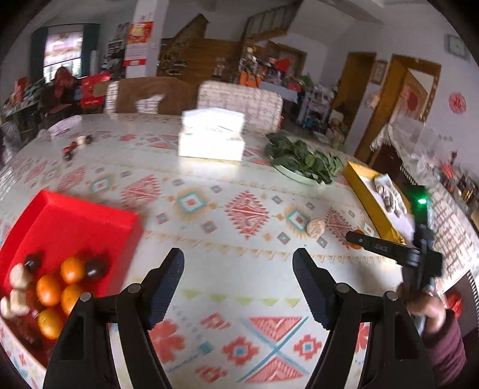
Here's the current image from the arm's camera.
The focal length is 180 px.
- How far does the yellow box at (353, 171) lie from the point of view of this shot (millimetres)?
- 445 mm.
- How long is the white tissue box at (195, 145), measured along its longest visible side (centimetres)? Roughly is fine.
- 14 cm.
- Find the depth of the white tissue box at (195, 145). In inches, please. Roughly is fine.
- 14 in.
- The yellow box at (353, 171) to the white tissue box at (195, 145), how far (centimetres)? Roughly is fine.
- 42 cm.
